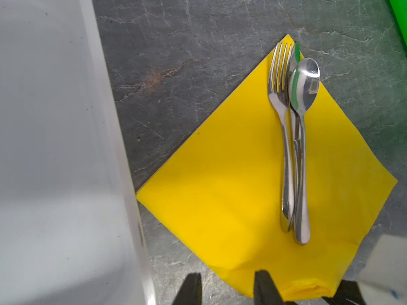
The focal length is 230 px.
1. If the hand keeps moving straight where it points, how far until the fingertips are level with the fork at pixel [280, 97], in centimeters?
16.0 centimeters
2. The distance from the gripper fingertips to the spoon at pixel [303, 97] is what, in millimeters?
184 millimeters
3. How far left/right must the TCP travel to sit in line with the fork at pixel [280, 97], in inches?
Right 2.3 inches
